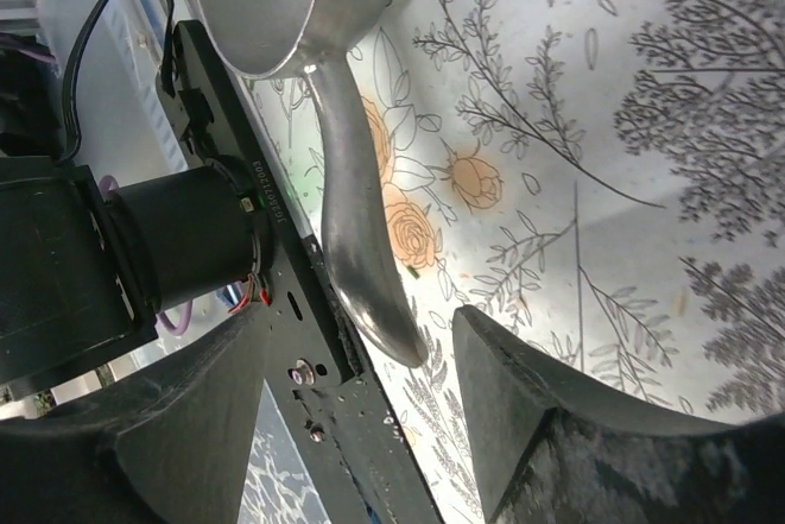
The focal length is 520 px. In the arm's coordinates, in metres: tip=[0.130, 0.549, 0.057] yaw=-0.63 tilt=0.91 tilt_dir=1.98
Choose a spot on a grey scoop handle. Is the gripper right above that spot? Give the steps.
Grey scoop handle: pixel (353, 229)
Going straight down, the gripper lands at: (461, 257)
Gap right in the image: about -0.004 m
Gap up in the image: about 0.023 m
Image right, in the arm's axes = (cos(yaw), sin(yaw)) = (cos(-0.63), sin(-0.63)) = (0.808, -0.589)
Image up, in the arm's axes = (-sin(yaw), cos(yaw)) = (0.589, 0.808)
Move = gap right * image right + gap up * image up = -0.004 * (0.808, -0.589) + 0.023 * (0.589, 0.808) = (0.010, 0.021) m
New position = tip + move = (0.130, 0.549) + (0.010, 0.021) = (0.140, 0.570) m
Length of the move = sqrt(0.010^2 + 0.021^2) = 0.023 m
Lined up (within 0.02 m)? 0.023 >= 0.02, so no
